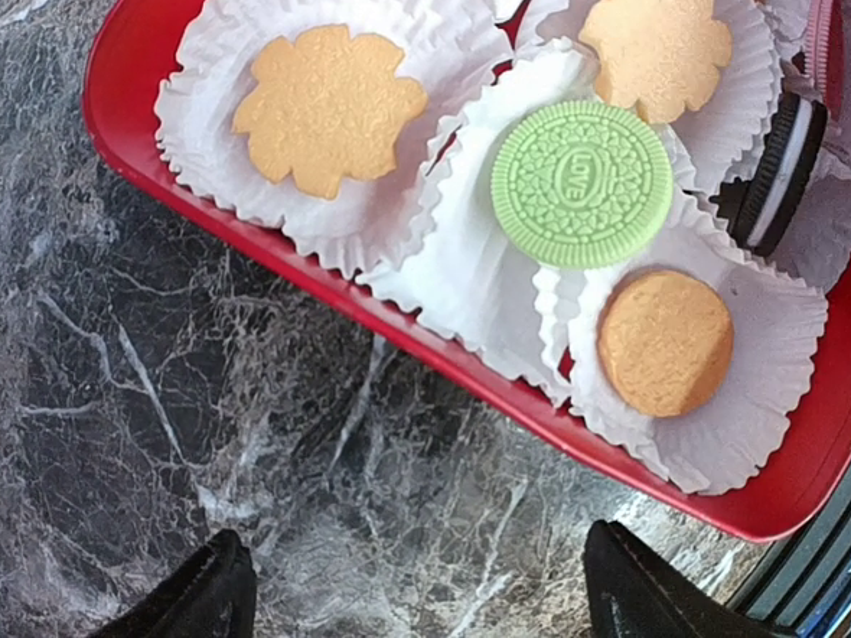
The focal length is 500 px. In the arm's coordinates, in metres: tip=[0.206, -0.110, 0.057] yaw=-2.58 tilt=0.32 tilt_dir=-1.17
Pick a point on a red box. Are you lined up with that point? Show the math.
Red box: pixel (131, 57)
Going straight down, the gripper lands at: (412, 461)
Offset right in the picture ≈ -0.054 m
Offset up in the picture ≈ 0.102 m
Picture right, in the arm's axes = (cos(yaw), sin(yaw)) = (cos(-2.58), sin(-2.58)) = (-0.846, -0.533)
Picture up, in the arm's axes = (-sin(yaw), cos(yaw)) = (0.533, -0.846)
Move = offset right × picture right + offset up × picture up = -0.054 × (-0.846, -0.533) + 0.102 × (0.533, -0.846) = (0.100, -0.058) m
Target = tip + move = (0.206, -0.110) + (0.100, -0.058) = (0.306, -0.168) m
Length of the move = √(0.100² + (-0.058)²) = 0.116 m
Lined up (within 0.02 m)? 0.116 ≥ 0.02, so no
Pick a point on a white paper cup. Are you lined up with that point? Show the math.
White paper cup: pixel (708, 449)
Going straight down, the gripper lands at: (412, 461)
Offset right in the picture ≈ 0.085 m
Offset up in the picture ≈ 0.004 m
Picture right, in the arm's axes = (cos(yaw), sin(yaw)) = (cos(-2.58), sin(-2.58)) = (-0.846, -0.533)
Picture up, in the arm's axes = (-sin(yaw), cos(yaw)) = (0.533, -0.846)
Move = offset right × picture right + offset up × picture up = 0.085 × (-0.846, -0.533) + 0.004 × (0.533, -0.846) = (-0.070, -0.049) m
Target = tip + move = (0.206, -0.110) + (-0.070, -0.049) = (0.136, -0.159) m
Length of the move = √((-0.070)² + (-0.049)²) = 0.085 m
Lined up (within 0.02 m)? 0.085 ≥ 0.02, so no
